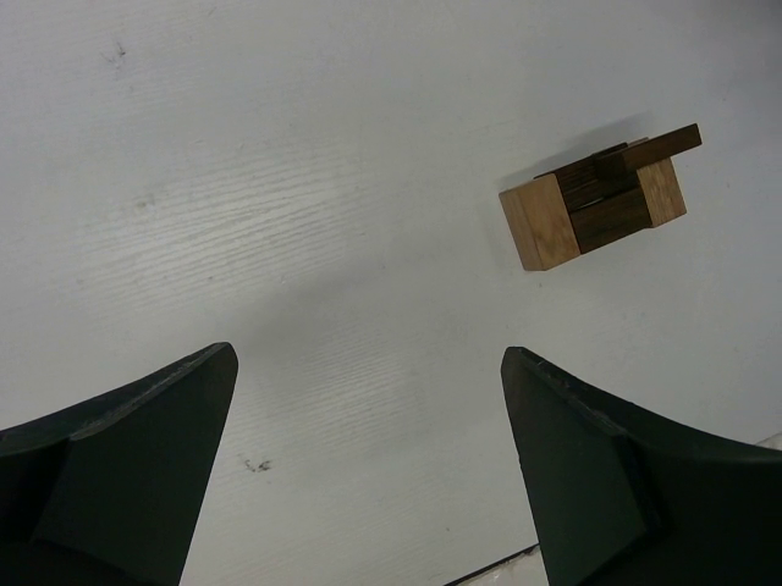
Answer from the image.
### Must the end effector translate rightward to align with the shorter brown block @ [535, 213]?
yes

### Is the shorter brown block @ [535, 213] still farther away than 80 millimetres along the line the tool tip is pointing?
yes

